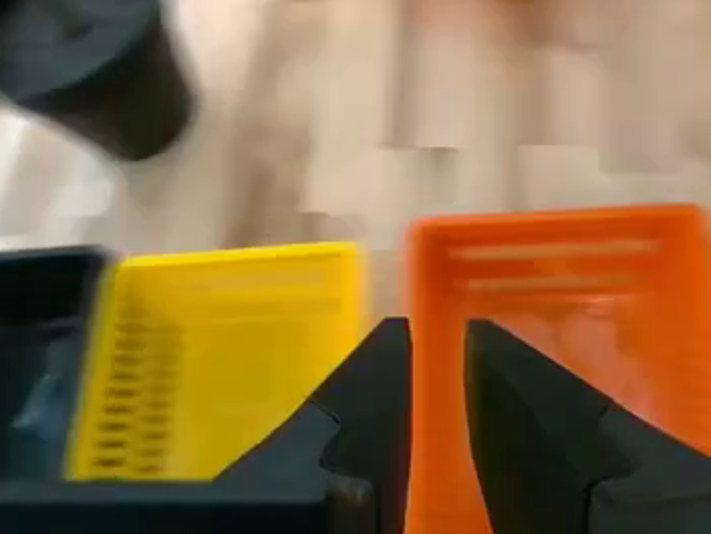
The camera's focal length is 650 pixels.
For the next grasp on the yellow basket @ (240, 355), shift left or shift right?
Left.

What is the depth value of the yellow basket @ (240, 355) (cm)? A rough figure will do.
31 cm.

How big a vertical shift, in the end effector's frame, aims the gripper at the yellow basket @ (240, 355) (cm)? A rough figure will do.
Down: 11 cm.

